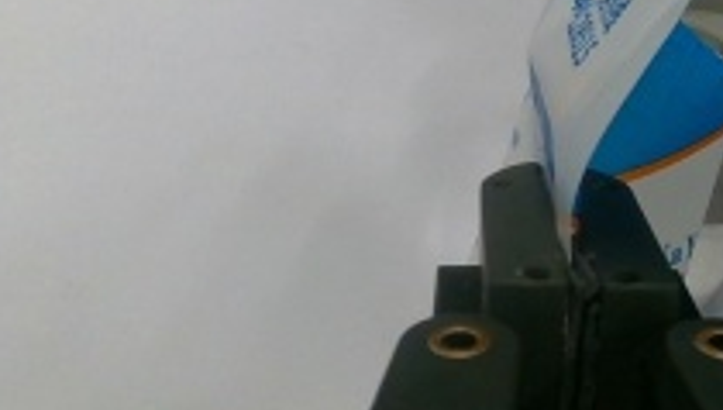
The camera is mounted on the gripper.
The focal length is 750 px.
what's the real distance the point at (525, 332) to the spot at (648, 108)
Roughly 57 mm.
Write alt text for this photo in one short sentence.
Dark gripper jaws pinch a thin, printed package in front of a plain pale surface.
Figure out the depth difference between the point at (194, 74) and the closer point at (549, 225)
Roughly 239 mm.
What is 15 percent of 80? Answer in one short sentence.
15 percent of 80 is 12.
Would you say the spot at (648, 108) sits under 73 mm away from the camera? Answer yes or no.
No.
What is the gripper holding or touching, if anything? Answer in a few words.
A white and blue printed packet
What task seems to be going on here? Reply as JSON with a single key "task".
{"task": "gripping a printed packet, perhaps to pick it up or move it"}
